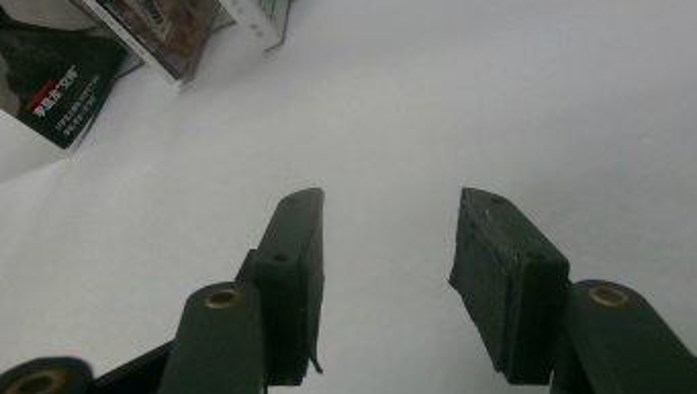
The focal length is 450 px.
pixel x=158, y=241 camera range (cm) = 24
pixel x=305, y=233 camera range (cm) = 8
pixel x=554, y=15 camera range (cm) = 17
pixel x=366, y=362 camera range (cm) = 14
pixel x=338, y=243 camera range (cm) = 17
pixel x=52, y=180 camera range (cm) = 35
